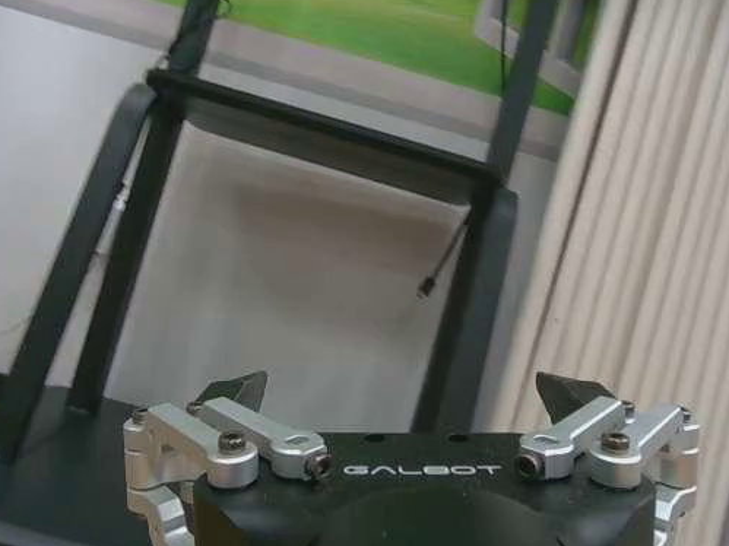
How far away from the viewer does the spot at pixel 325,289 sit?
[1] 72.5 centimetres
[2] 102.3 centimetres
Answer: 2
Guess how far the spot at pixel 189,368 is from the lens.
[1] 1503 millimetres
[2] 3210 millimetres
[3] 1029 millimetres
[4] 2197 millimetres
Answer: 3
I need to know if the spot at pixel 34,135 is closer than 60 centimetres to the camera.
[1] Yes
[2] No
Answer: 2
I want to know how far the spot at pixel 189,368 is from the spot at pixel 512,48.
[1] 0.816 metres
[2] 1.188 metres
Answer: 1
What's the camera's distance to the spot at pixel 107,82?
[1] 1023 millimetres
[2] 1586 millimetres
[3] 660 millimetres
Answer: 1
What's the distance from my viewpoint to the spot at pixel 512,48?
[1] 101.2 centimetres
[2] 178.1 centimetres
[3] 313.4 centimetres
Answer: 1
